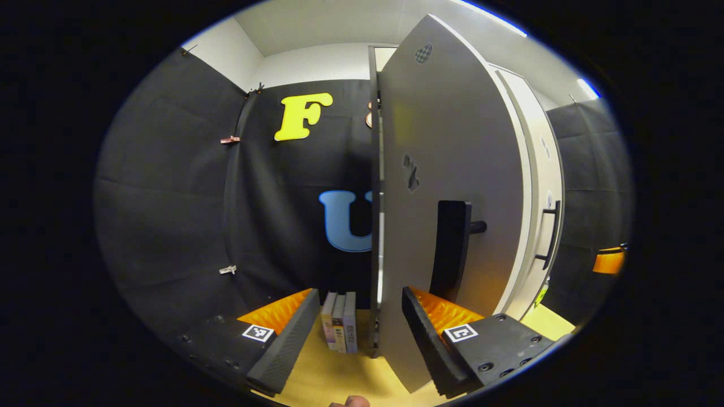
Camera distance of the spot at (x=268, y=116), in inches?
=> 30.1
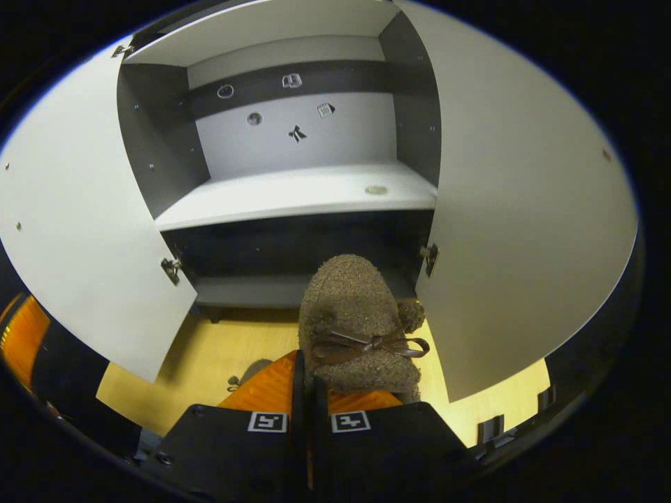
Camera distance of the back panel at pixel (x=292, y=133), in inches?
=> 18.4
